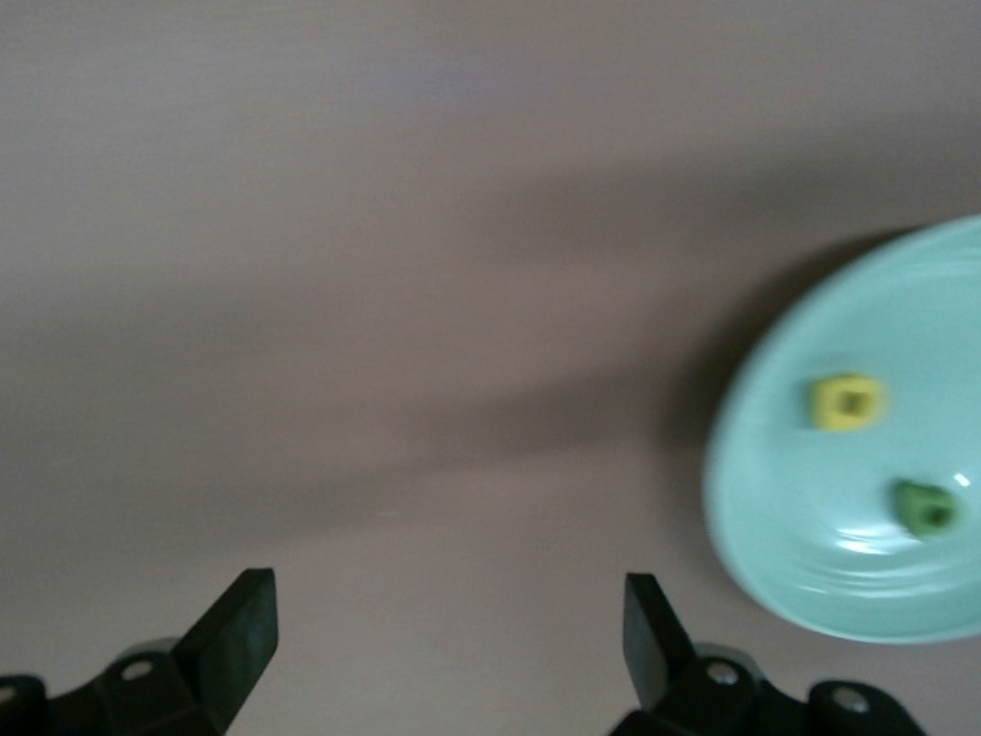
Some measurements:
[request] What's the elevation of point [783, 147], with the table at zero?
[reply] Its height is 0.0 centimeters.
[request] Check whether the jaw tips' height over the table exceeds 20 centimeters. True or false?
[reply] false
